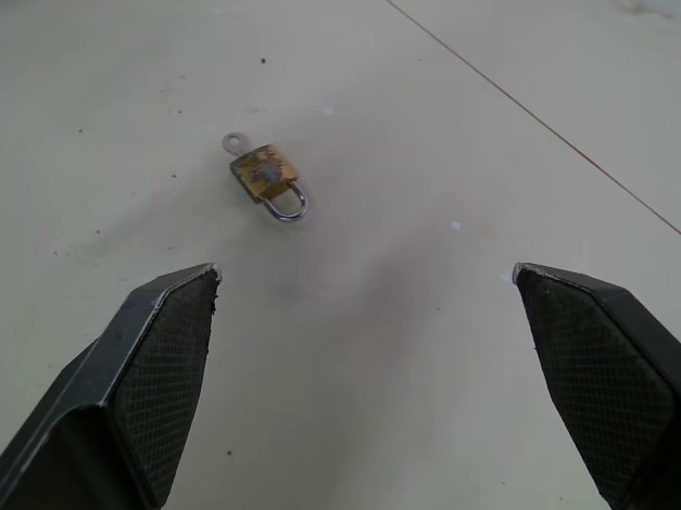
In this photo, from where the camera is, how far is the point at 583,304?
2.98 inches

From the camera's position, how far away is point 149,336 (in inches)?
2.58

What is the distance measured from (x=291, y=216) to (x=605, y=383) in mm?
145

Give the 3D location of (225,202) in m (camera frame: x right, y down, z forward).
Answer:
(-0.052, -0.024, 0.195)

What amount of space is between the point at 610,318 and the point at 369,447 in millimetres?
87

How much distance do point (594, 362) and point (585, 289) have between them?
13 mm

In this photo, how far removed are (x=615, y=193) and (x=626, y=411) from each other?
222mm

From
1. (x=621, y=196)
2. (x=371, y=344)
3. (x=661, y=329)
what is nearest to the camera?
(x=661, y=329)

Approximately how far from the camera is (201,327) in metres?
0.089

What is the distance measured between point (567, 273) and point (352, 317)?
96 millimetres

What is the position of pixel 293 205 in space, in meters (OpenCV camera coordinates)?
(-0.022, -0.023, 0.199)

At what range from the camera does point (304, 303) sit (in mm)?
172

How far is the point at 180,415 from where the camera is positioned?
75 millimetres

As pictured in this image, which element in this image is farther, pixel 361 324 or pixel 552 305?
pixel 361 324

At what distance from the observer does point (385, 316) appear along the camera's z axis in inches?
6.85

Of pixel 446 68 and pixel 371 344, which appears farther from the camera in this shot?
pixel 446 68

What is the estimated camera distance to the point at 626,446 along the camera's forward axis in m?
0.065

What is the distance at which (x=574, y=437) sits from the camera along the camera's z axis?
8.0cm

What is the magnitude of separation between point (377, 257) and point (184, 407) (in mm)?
125

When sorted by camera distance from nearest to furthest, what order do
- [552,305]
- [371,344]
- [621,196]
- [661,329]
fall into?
[661,329] < [552,305] < [371,344] < [621,196]

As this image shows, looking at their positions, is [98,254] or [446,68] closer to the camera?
[98,254]

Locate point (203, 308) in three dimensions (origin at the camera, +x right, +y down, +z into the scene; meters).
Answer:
(-0.029, 0.011, 0.090)

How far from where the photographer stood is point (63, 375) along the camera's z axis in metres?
0.059
